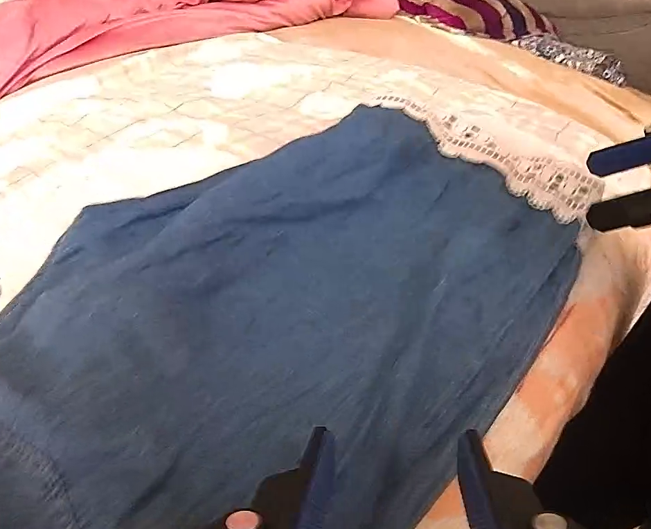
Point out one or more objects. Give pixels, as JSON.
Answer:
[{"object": "lace hem", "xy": [510, 158]}]

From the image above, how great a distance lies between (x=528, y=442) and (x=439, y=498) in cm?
5.5

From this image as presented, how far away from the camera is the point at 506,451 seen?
0.517 ft

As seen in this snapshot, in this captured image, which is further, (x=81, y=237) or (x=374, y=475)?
(x=81, y=237)

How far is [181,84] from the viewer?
0.467 m

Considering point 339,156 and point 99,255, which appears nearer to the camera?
point 99,255

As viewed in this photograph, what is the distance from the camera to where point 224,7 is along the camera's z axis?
73.0 cm

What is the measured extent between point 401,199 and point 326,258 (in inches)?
2.92

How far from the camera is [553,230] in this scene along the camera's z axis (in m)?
0.244

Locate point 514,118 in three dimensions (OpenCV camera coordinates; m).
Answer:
(0.207, -0.176, 0.437)

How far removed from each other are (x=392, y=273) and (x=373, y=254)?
0.016m

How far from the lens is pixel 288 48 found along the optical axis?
2.030 ft

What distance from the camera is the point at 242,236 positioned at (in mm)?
214

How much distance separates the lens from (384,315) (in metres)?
0.188

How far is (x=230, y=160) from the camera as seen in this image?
1.021 ft

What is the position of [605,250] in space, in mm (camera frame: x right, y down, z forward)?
(200, -18, 261)

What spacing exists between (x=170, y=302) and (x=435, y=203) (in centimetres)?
16.6

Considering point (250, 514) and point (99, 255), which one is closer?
point (250, 514)
